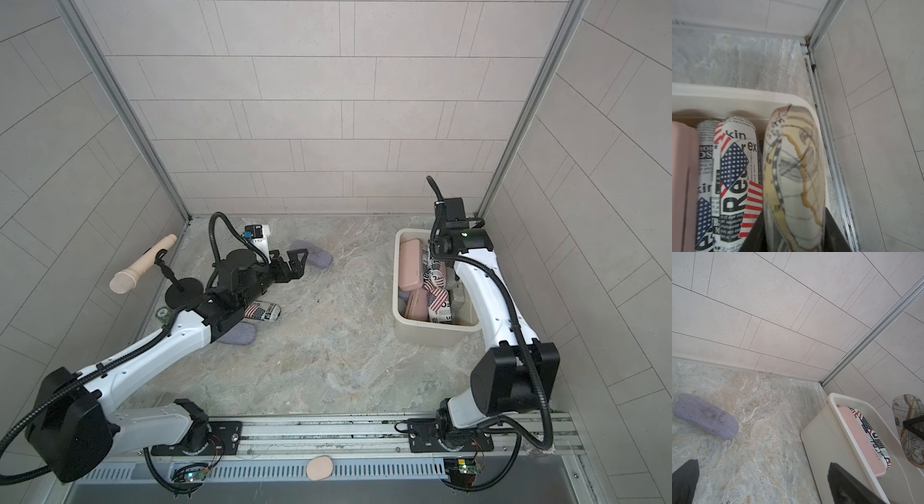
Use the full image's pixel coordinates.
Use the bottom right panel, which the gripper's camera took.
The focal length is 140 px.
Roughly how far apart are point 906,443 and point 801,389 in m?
0.379

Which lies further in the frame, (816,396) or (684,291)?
(816,396)

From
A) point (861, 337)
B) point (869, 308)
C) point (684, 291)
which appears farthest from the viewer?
point (861, 337)

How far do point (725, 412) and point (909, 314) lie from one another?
770 millimetres

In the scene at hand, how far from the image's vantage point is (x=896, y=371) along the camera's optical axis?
68.2 cm

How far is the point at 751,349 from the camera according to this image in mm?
519

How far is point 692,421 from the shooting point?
269mm

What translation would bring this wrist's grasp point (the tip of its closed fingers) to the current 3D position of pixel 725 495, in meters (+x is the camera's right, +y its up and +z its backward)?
(-0.123, -0.170, -0.161)

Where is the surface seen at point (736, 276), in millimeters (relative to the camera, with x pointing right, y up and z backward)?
(-163, 249, -350)

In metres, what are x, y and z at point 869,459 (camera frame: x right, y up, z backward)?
(0.156, -0.174, -0.358)

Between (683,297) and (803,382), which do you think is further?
(803,382)

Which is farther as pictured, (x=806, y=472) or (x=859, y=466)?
(x=806, y=472)

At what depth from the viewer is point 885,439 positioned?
1.719ft

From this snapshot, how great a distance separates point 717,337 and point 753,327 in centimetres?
12.5

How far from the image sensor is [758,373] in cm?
56.2

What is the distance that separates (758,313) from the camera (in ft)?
1.454

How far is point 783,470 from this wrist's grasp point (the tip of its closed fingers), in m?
0.328

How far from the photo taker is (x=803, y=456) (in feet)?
1.434

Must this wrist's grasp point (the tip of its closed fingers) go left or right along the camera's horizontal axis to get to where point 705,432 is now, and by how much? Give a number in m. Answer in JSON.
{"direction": "left", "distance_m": 0.202}

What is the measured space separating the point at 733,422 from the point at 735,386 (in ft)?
0.490

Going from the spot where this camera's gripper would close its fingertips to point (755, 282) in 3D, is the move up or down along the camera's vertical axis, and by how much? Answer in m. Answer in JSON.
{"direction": "up", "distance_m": 0.302}

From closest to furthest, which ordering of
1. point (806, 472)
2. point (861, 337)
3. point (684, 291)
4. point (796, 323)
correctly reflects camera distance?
point (684, 291)
point (806, 472)
point (796, 323)
point (861, 337)

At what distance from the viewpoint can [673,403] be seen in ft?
0.946

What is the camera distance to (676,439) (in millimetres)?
251

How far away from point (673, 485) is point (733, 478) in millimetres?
287

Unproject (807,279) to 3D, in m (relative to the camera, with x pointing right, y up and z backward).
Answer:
(0.021, 0.273, -0.449)

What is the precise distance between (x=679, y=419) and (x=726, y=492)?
18.7 centimetres
